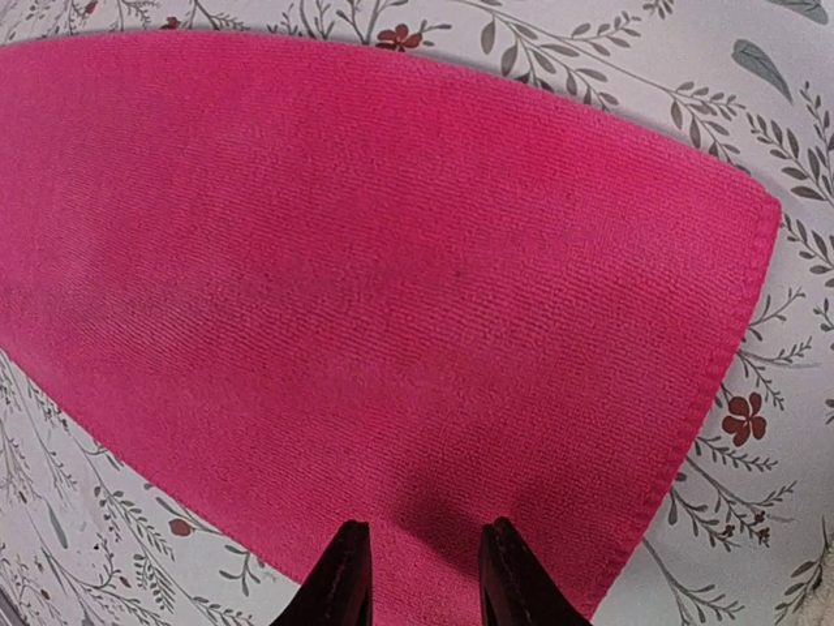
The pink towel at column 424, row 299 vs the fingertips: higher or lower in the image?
higher

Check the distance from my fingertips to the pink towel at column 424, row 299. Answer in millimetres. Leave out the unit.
56

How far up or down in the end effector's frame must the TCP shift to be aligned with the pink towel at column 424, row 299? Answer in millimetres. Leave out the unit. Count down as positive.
-46

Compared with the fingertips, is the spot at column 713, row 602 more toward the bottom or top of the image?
bottom

